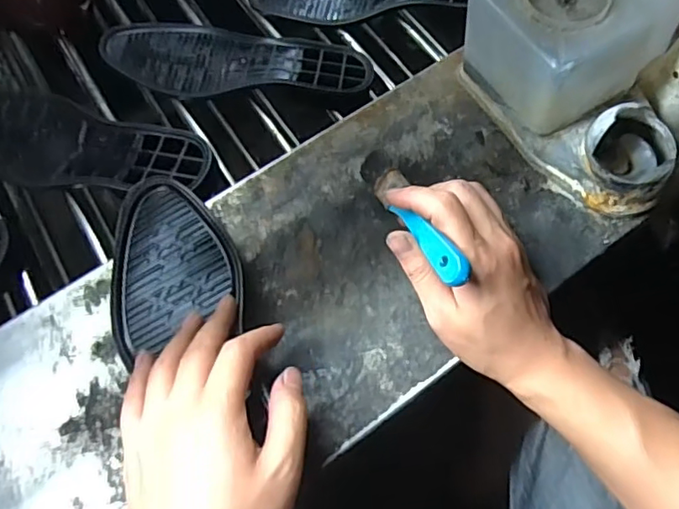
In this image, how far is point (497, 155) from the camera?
47.9 cm

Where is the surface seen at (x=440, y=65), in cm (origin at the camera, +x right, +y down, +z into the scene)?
(9.7, -18.0, 52.1)

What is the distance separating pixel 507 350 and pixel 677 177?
233 mm

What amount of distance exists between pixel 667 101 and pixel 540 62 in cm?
15.0

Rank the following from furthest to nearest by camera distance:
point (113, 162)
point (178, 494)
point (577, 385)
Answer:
point (113, 162), point (577, 385), point (178, 494)

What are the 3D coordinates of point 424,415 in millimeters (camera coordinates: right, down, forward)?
(148, 269, 984)

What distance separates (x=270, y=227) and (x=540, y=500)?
0.352m

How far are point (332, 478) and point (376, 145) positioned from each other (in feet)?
1.997

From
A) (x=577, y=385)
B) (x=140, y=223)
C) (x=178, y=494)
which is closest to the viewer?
(x=178, y=494)

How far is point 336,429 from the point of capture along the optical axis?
1.384ft

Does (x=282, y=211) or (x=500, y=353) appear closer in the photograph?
(x=500, y=353)

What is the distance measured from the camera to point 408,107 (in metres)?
0.512

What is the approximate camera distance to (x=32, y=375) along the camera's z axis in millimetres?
468

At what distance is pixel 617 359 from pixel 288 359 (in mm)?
327

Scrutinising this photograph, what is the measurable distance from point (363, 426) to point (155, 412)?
14.1cm

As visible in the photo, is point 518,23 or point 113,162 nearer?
point 518,23

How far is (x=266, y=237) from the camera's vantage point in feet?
1.581

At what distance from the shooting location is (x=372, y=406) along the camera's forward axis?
1.387 feet

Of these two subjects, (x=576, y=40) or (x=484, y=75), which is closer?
(x=576, y=40)

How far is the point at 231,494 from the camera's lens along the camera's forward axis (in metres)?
0.322

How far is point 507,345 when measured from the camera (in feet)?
1.217

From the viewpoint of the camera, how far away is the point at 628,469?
13.60 inches

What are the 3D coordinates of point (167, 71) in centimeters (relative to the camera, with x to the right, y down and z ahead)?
(-17.6, -19.2, 60.3)
